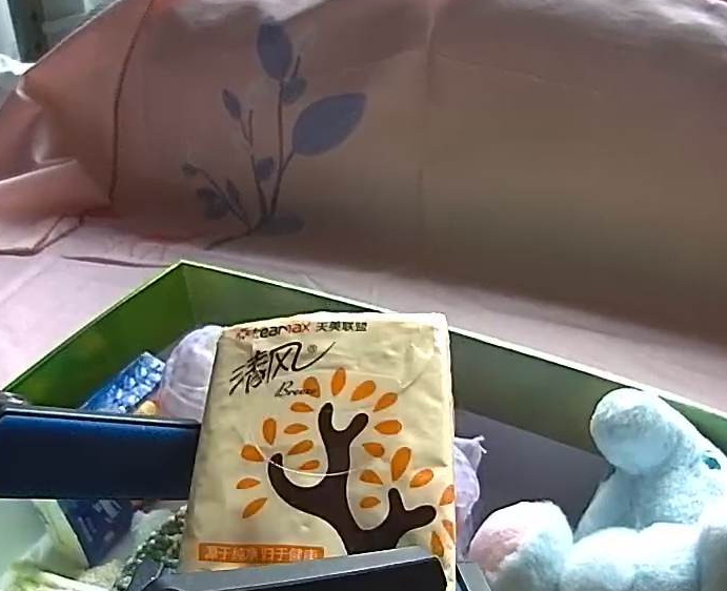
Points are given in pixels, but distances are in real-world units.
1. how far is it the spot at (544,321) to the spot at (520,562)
22.6 centimeters
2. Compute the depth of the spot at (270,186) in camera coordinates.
49.1 centimeters
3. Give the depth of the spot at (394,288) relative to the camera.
38.6 centimeters
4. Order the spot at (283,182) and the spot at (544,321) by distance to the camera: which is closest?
the spot at (544,321)
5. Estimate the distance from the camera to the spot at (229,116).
48.0 centimeters
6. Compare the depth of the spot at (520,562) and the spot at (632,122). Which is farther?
the spot at (632,122)
